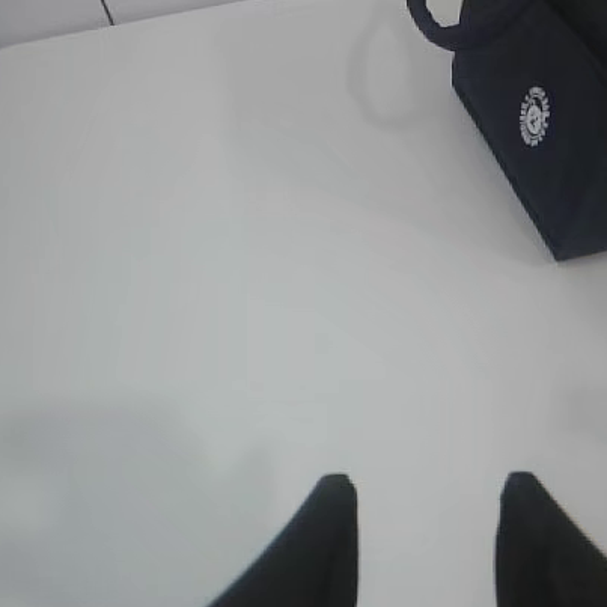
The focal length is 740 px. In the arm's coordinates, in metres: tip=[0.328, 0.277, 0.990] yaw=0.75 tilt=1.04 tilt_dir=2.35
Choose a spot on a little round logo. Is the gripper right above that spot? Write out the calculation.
Little round logo: pixel (535, 116)
Where the gripper would land: below the image
Offset right in the image ≈ 0.062 m
Offset up in the image ≈ 0.332 m
Image right, in the arm's axes = (cos(yaw), sin(yaw)) = (cos(0.75), sin(0.75)) = (0.732, 0.682)
Image up, in the arm's axes = (-sin(yaw), cos(yaw)) = (-0.682, 0.732)
Move = offset right × image right + offset up × image up = 0.062 × (0.732, 0.682) + 0.332 × (-0.682, 0.732) = (-0.181, 0.285) m
Target = tip + move = (0.328, 0.277) + (-0.181, 0.285) = (0.147, 0.562) m
Length of the move = √((-0.181)² + 0.285²) = 0.338 m
Lined up (within 0.02 m)? 0.338 ≥ 0.02, so no
